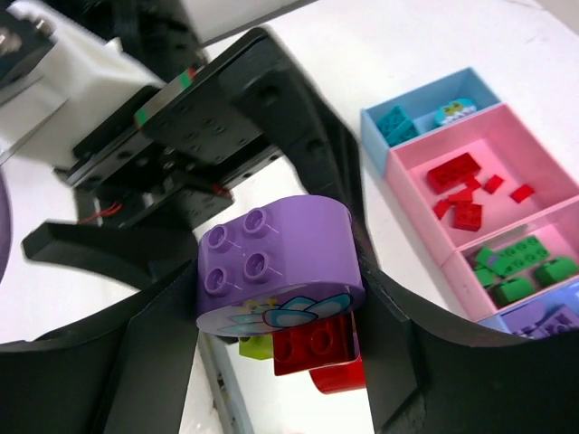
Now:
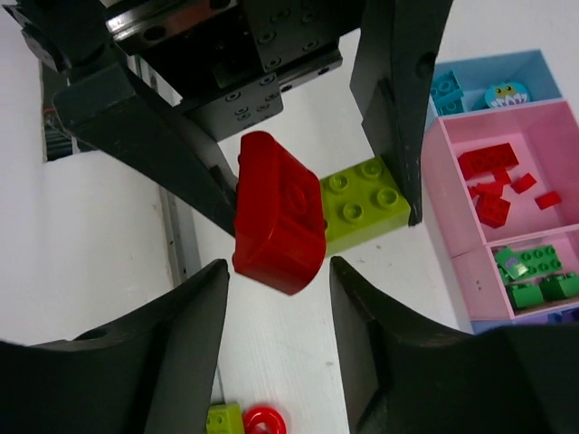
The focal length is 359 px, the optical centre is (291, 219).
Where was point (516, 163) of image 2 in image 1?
[478, 168]
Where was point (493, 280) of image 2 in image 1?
[472, 282]
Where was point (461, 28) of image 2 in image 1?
[407, 63]
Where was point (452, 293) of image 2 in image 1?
[449, 301]
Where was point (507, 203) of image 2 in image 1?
[479, 206]
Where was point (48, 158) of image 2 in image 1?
hidden
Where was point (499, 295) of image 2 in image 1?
[481, 294]
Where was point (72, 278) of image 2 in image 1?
hidden
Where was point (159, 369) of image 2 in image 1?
on the gripper
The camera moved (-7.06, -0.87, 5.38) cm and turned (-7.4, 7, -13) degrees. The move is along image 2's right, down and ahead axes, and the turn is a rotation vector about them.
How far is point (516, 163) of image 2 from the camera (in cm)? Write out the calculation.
In image 1: (478, 168)
Lens distortion: small
Without the rotation = (478, 168) rotated by (7.4, -7, 13) degrees = (440, 162)
Parallax in x = 440 − 516 = -76 px
Pixels from centre = 440 − 291 = 149 px
Depth = (focal length × move right − pixels from centre × move ahead) ÷ parallax = (359 × (-7.06) − 149 × 5.38) ÷ (-76) = (-2534.54 − 801.62) ÷ (-76) = -3336.16 ÷ (-76) = 43.9 cm
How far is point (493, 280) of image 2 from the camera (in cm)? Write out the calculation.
In image 1: (472, 282)
Lens distortion: small
Without the rotation = (472, 282) rotated by (7.4, -7, 13) degrees = (405, 265)
Parallax in x = 405 − 493 = -88 px
Pixels from centre = 405 − 291 = 114 px
Depth = (focal length × move right − pixels from centre × move ahead) ÷ parallax = (359 × (-7.06) − 114 × 5.38) ÷ (-88) = (-2534.54 − 613.32) ÷ (-88) = -3147.86 ÷ (-88) = 35.8 cm
